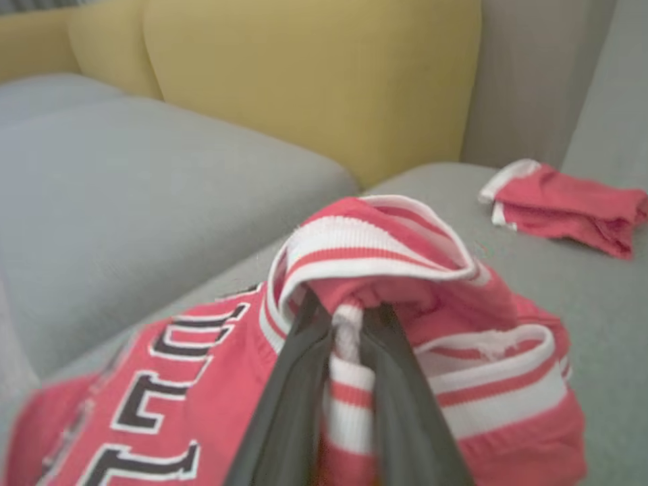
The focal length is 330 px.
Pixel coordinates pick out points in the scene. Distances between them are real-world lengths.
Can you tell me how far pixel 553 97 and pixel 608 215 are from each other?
1.570 feet

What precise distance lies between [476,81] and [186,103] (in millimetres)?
952

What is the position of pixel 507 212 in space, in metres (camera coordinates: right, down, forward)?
(0.213, -0.036, 0.371)

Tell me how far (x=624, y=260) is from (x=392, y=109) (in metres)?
0.435

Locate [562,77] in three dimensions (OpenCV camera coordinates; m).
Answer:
(0.478, -0.333, 0.630)

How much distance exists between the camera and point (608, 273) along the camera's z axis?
0.301m

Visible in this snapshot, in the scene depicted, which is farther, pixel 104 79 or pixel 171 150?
pixel 104 79

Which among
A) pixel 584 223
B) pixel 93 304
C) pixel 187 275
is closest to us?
pixel 584 223

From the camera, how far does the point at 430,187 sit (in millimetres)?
487

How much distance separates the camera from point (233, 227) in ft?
1.612

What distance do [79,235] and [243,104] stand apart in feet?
1.947

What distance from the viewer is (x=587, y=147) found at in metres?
0.855

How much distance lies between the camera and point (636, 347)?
231 millimetres

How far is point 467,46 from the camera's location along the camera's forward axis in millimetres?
646

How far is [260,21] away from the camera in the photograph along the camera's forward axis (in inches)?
29.12

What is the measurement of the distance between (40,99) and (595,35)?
5.938 ft

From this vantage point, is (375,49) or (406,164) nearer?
(375,49)

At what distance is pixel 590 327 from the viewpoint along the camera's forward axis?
247 mm

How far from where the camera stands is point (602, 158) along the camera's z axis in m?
0.839

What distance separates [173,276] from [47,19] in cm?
241.5

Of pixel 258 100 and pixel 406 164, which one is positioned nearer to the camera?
pixel 406 164

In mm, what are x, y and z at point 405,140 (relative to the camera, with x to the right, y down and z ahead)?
(160, -200, 644)

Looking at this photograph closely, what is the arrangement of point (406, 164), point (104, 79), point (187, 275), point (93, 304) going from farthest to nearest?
point (104, 79) → point (406, 164) → point (187, 275) → point (93, 304)
